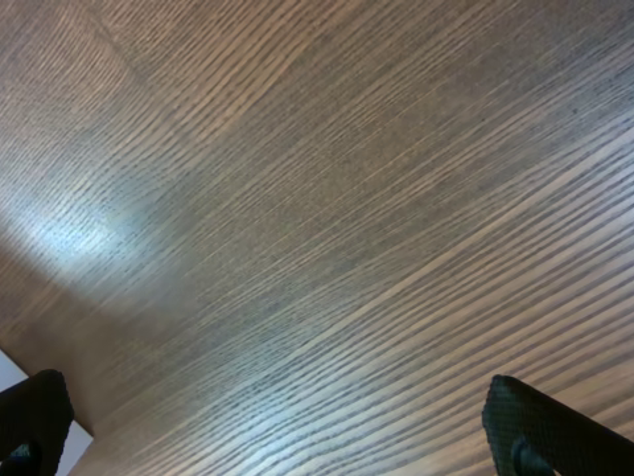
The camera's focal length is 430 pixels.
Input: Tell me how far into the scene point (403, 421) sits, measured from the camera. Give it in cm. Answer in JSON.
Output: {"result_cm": 26.7}
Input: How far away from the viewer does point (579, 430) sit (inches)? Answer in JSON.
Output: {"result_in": 2.8}
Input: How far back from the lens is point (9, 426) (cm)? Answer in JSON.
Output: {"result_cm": 6.9}
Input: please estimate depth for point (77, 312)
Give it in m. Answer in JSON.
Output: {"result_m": 0.262}
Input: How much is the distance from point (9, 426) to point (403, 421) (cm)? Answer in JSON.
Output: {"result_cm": 23.7}
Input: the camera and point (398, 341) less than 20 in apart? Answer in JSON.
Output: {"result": true}
